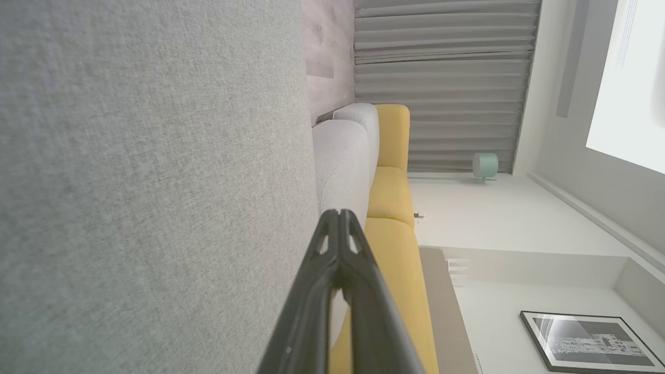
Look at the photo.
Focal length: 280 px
Question: the camera and pixel [164, 153] less than 300 millimetres apart? (Y/N)
Answer: Y

Question: Compute the depth of pixel [390, 78] in camera coordinates. Reply in plain English.
Answer: Pixel [390, 78] appears at a camera distance of 3425 millimetres.

Question: How far away from the viewer does pixel [273, 130] sit? Reply in plain English.
Answer: The range from the camera to pixel [273, 130] is 242 millimetres.

Question: Range to pixel [163, 258]? Reply in plain English.
Answer: Pixel [163, 258] lies at roughly 131 millimetres from the camera.

